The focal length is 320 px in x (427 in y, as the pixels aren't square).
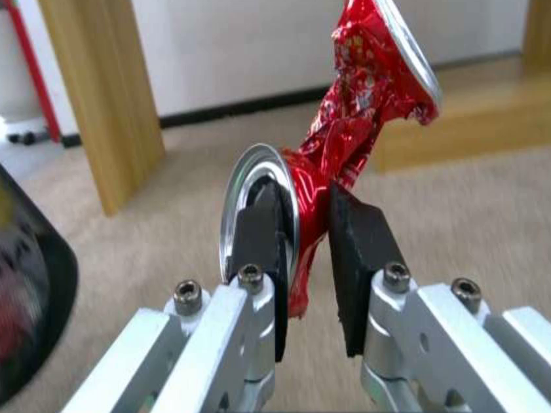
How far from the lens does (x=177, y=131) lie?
1.404m

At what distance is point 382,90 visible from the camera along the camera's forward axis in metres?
0.118

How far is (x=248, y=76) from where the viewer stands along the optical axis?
4.554 ft

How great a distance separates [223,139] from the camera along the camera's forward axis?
4.082ft

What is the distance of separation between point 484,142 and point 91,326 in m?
0.888

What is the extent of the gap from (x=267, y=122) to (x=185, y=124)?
408 millimetres

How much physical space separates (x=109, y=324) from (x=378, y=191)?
592mm

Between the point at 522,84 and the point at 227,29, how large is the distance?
1038 mm

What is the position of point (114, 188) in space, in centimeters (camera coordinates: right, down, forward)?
(-43.9, -3.6, 86.8)

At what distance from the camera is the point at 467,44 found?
1307mm

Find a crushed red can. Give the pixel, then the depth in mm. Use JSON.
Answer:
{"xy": [347, 134], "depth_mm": 123}

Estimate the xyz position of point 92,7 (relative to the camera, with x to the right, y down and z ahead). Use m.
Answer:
(-0.479, -0.391, 0.828)

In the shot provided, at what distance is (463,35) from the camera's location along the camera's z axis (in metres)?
1.295

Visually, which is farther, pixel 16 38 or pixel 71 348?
pixel 16 38

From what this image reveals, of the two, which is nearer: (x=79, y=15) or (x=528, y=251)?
(x=528, y=251)

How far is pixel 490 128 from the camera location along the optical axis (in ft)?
2.419

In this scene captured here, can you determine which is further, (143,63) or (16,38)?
(16,38)

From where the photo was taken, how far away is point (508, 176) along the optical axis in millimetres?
716
